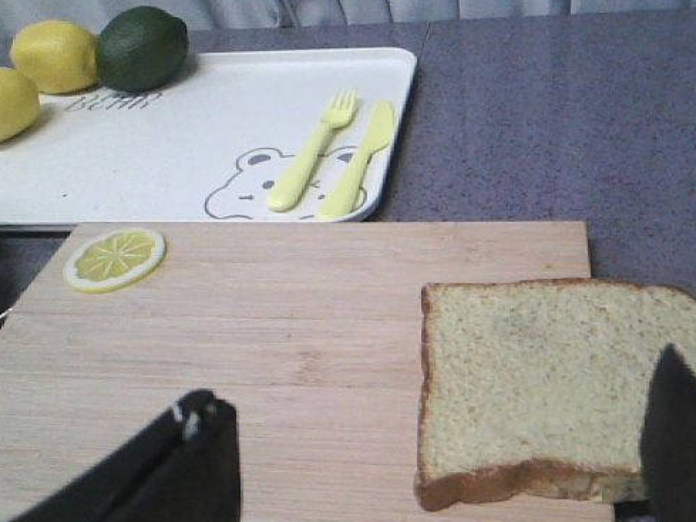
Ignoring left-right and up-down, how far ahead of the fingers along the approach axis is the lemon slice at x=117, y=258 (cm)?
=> 30 cm.
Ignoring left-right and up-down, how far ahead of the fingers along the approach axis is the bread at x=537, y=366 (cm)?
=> 18 cm.
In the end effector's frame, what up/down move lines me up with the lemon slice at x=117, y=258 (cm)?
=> Down: 9 cm.
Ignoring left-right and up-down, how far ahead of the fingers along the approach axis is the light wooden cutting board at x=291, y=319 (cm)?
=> 24 cm.
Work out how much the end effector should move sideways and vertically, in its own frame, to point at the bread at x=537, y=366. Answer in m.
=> Right: 0.05 m; down: 0.09 m.
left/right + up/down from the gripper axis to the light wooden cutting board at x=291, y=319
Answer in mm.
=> Left: 75 mm; down: 101 mm.
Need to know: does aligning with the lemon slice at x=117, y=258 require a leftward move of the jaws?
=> Yes.
